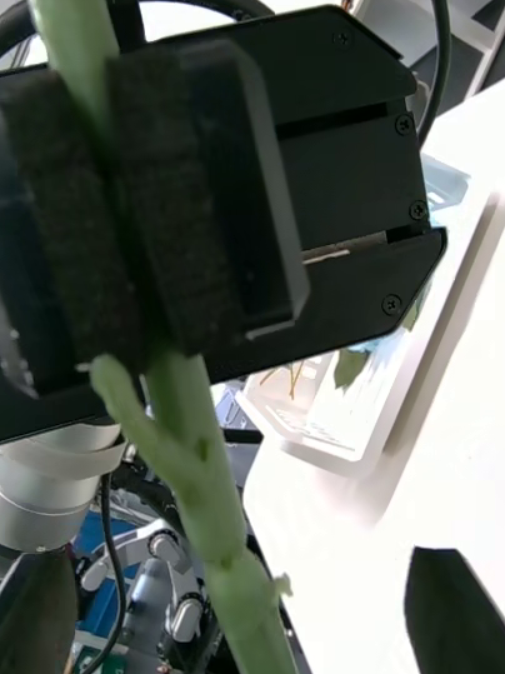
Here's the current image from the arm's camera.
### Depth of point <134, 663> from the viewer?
154.3 in

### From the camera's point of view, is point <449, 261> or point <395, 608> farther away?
point <449, 261>

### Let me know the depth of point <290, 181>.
3.8 in

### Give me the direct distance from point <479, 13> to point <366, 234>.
132.5 in

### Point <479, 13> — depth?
105.9 in

